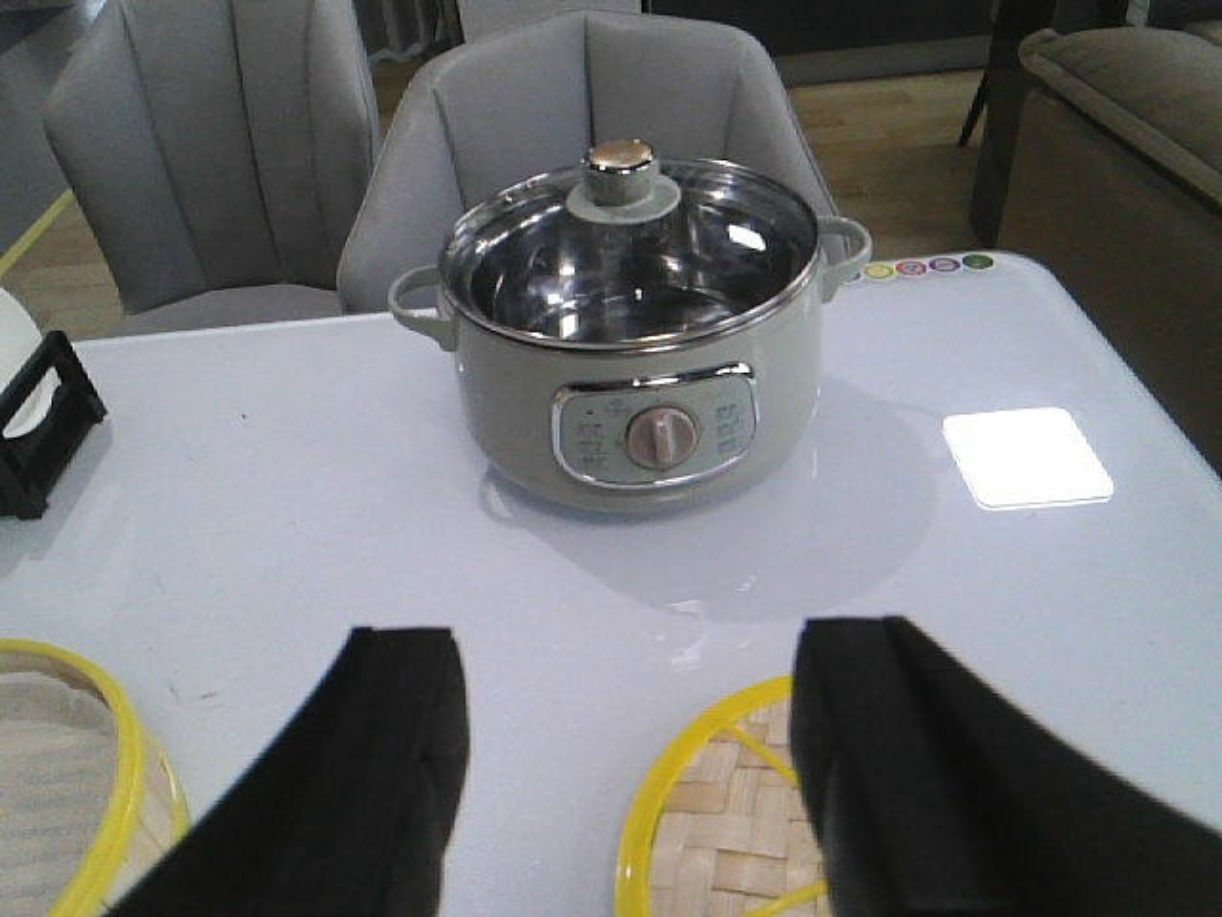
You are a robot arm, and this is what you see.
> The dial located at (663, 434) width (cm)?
4.0 cm
